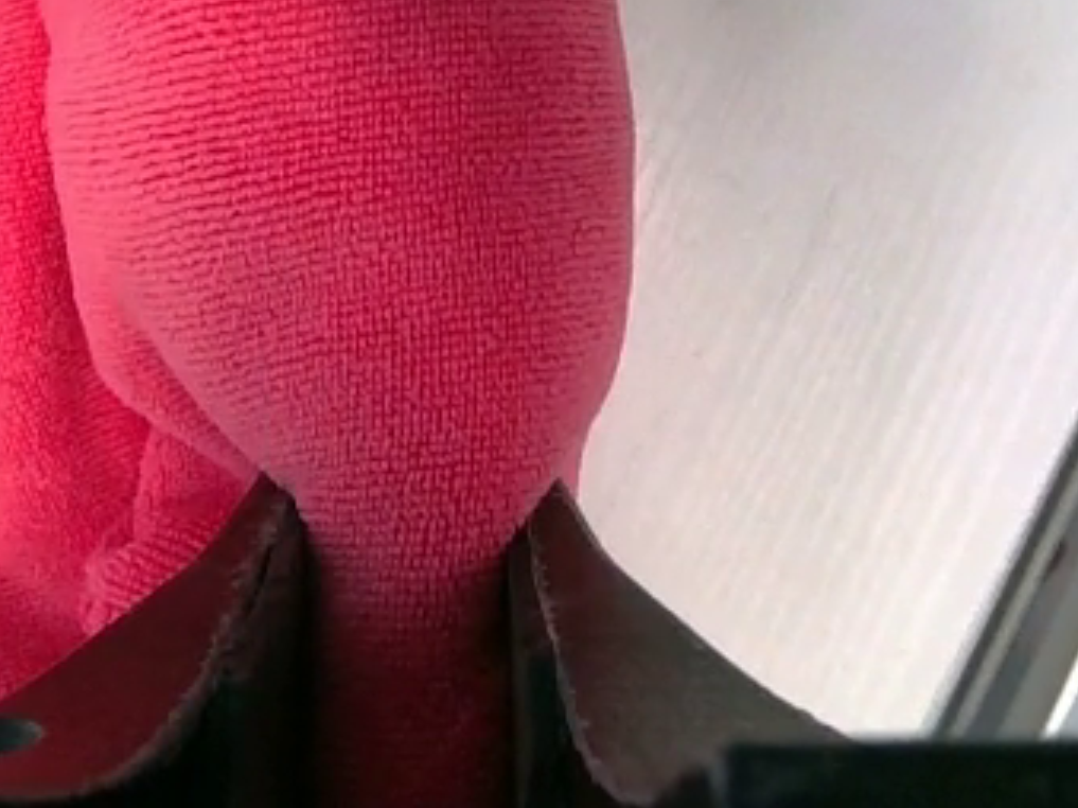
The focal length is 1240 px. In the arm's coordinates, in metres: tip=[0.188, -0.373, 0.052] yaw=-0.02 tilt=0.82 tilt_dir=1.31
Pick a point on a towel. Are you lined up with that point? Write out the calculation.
Towel: at (201, 173)
Where the gripper would land if it went straight down: (426, 469)
Offset right in the picture ~ -0.027 m
Offset up in the picture ~ 0.034 m
Picture right, in the arm's axes = (cos(yaw), sin(yaw)) = (cos(-0.02), sin(-0.02)) = (1.000, -0.020)
Picture up, in the arm's axes = (-sin(yaw), cos(yaw)) = (0.020, 1.000)
Move = offset right * picture right + offset up * picture up = -0.027 * (1.000, -0.020) + 0.034 * (0.020, 1.000) = (-0.026, 0.035) m
Goal = tip + move = (0.188, -0.373) + (-0.026, 0.035) = (0.162, -0.338) m
Length of the move = sqrt((-0.026)**2 + 0.035**2) = 0.044 m
Lined up (within 0.02 m)? 0.044 >= 0.02, so no
